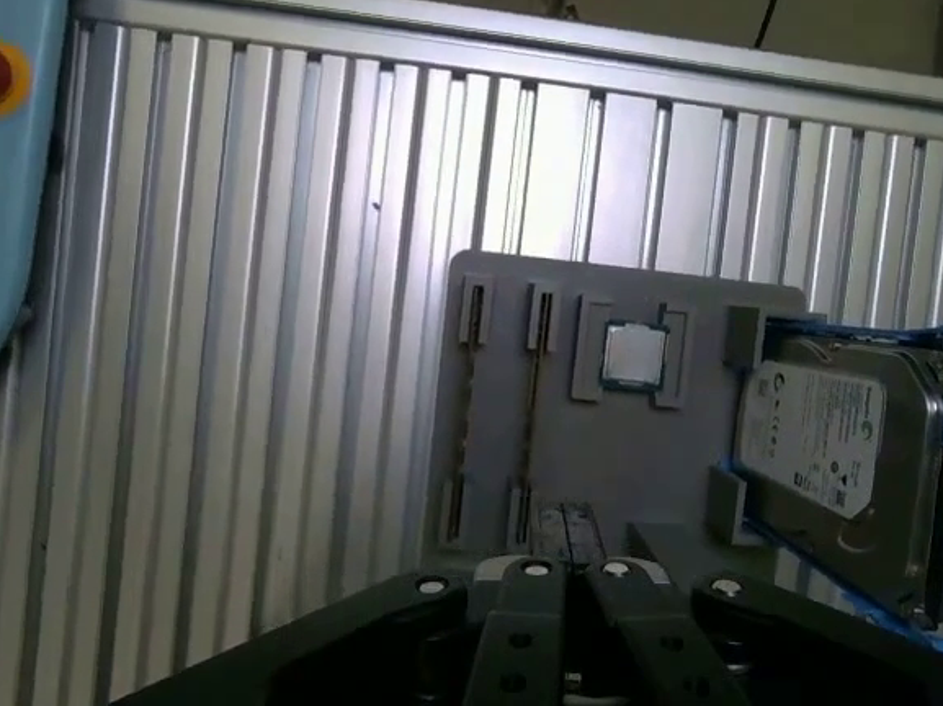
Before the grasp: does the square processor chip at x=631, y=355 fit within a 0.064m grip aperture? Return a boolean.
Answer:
true
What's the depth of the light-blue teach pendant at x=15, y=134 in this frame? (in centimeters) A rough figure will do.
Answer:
31cm
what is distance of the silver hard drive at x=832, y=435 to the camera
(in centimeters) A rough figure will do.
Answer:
28cm
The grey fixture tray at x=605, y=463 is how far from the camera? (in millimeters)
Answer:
363mm
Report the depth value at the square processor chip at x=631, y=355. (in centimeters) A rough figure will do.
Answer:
35cm
